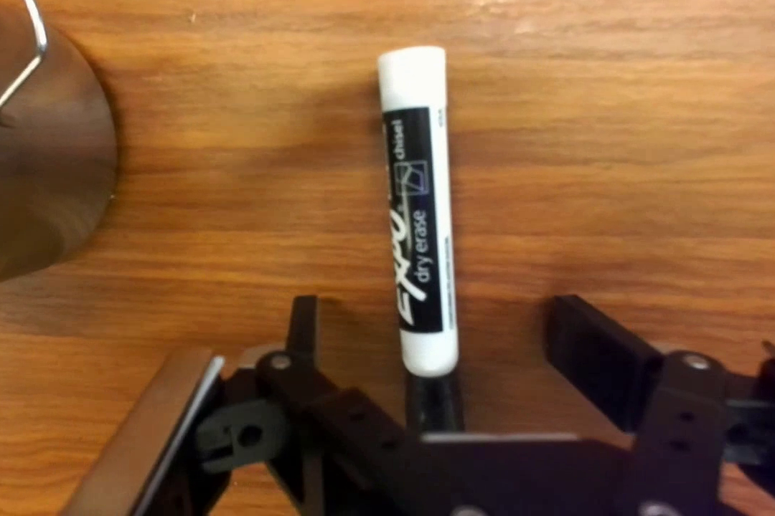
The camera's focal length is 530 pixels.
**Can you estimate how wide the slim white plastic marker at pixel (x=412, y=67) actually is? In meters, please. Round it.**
Approximately 0.02 meters

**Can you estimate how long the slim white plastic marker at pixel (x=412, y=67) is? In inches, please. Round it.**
Approximately 4 inches

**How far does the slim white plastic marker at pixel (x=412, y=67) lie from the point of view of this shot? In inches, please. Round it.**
Approximately 6 inches

